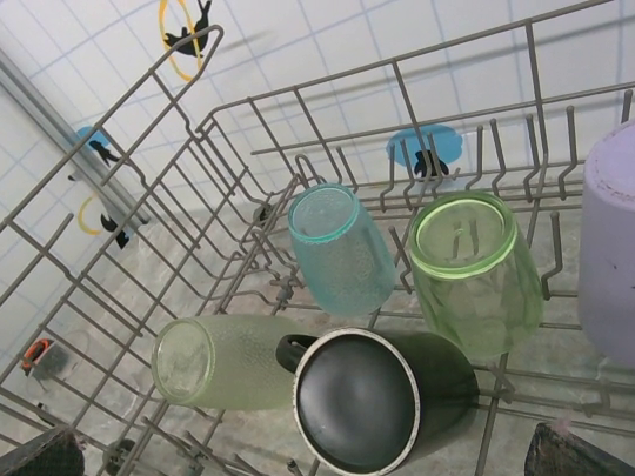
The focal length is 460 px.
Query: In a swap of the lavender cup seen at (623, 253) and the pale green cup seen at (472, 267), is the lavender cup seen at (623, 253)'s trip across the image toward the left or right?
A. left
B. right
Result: A. left
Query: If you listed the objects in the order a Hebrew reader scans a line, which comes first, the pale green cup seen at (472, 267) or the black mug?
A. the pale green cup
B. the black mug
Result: A. the pale green cup
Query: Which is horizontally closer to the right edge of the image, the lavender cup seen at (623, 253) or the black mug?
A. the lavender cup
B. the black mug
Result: A. the lavender cup
